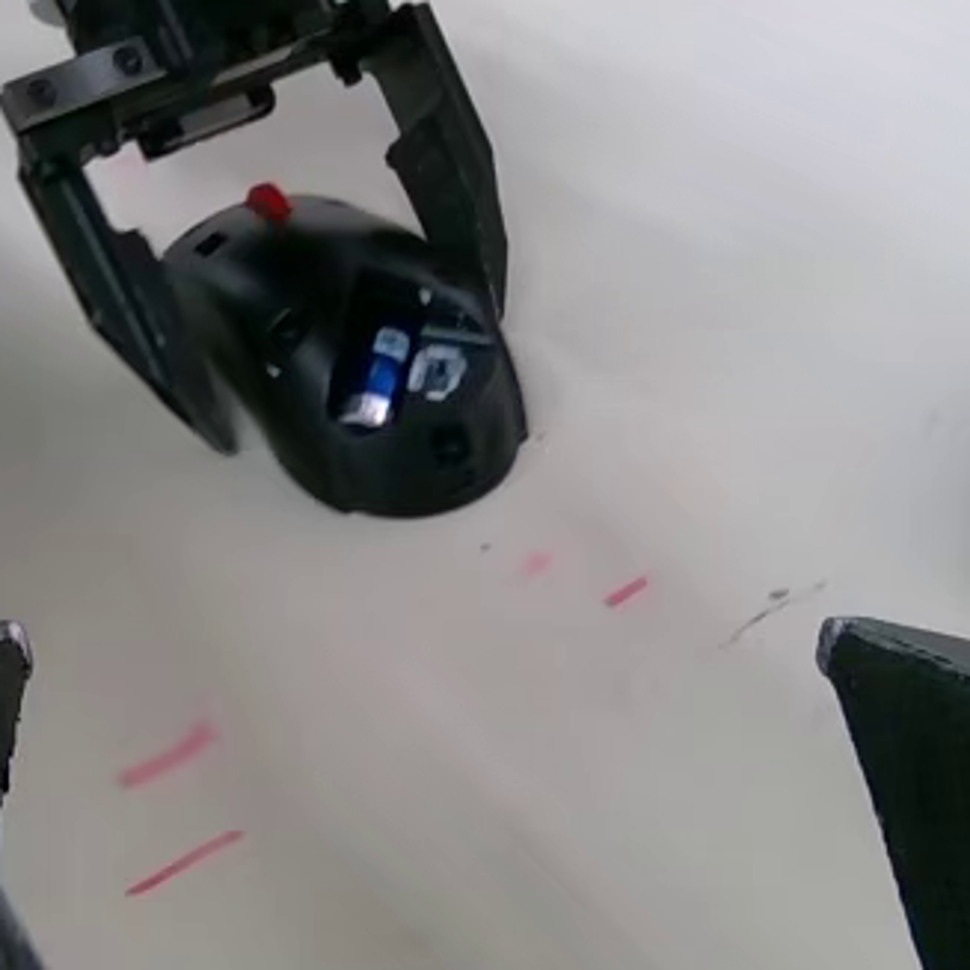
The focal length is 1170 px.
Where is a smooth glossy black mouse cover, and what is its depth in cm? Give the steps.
Pixel: (363, 354)
Edge pixels: (257, 416), (465, 279)
Apparent span = √((465 − 257)² + (416 − 279)²) = 249 px
Actual span ≈ 5.6 cm
Distance from the camera = focal length × actual span ÷ apparent span = 1170 × 5.6 ÷ 249 = 26.3 cm
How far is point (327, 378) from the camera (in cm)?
24.8
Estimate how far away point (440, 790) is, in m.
0.213
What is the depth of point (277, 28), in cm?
23.9
